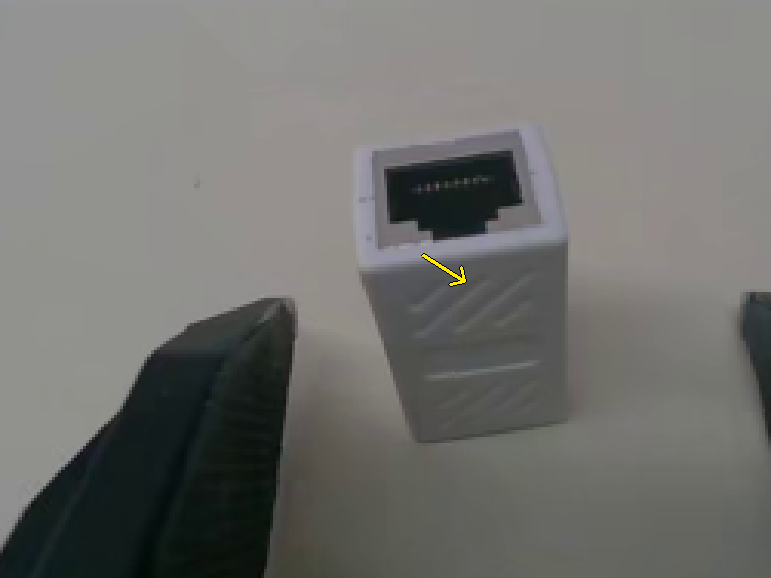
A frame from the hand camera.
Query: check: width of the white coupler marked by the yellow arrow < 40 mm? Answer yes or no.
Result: Yes
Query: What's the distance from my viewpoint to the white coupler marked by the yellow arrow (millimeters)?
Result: Roughly 80 mm from the viewpoint.
